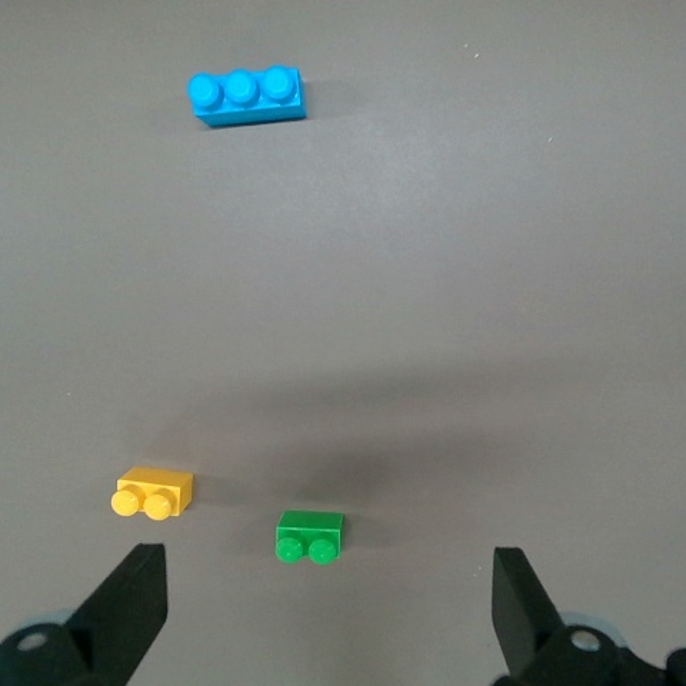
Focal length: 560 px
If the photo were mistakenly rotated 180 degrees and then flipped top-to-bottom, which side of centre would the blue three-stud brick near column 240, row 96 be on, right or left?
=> right
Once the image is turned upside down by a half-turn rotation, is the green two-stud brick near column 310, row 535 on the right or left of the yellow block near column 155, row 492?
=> left
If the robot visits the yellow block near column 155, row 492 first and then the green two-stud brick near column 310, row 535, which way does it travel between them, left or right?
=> right
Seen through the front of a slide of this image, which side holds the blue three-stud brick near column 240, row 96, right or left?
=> left
